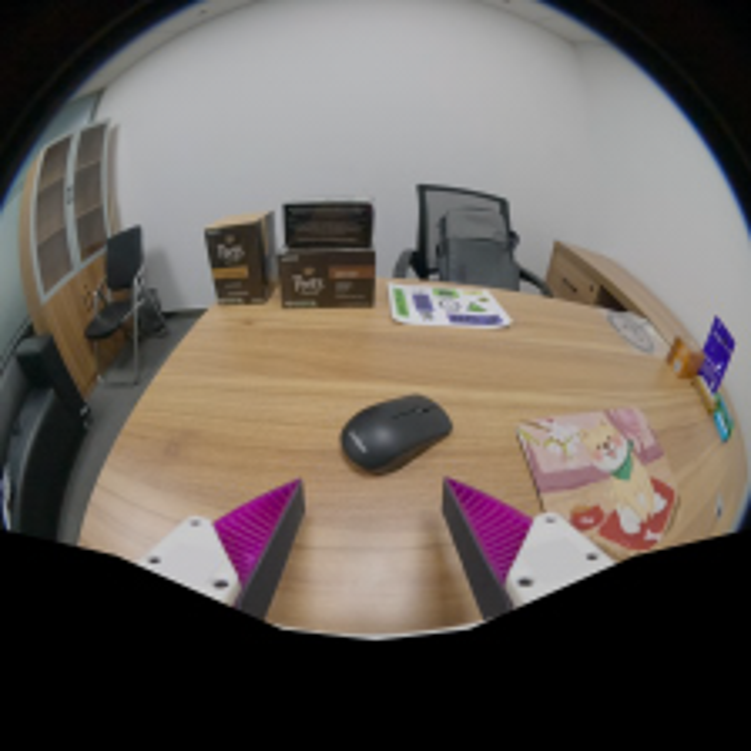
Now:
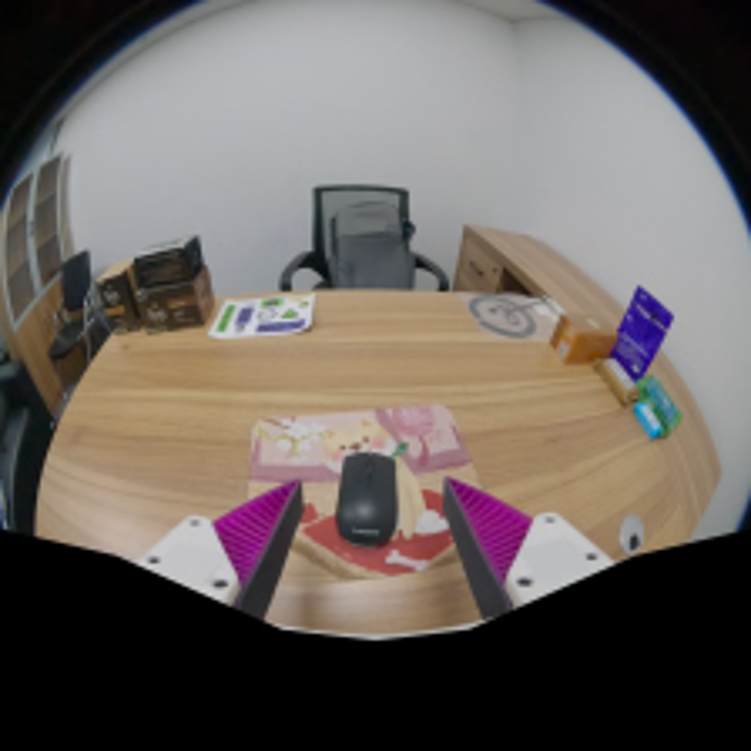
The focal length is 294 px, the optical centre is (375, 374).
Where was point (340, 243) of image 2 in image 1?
[450, 244]
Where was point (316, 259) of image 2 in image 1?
[419, 259]
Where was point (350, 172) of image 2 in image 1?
[441, 175]
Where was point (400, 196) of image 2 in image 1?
[501, 204]
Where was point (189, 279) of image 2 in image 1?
[365, 246]
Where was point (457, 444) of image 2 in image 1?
[654, 440]
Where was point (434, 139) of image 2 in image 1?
[520, 152]
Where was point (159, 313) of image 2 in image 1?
[312, 282]
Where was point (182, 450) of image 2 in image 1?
[431, 466]
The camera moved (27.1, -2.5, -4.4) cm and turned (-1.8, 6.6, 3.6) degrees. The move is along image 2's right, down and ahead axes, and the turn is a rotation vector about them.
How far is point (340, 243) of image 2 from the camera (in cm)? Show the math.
In image 1: (450, 244)
Lens distortion: too large to triangulate
Depth ~ 105.6 cm
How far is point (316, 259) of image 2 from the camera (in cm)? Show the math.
In image 1: (419, 259)
Lens distortion: too large to triangulate
Depth ~ 120.9 cm
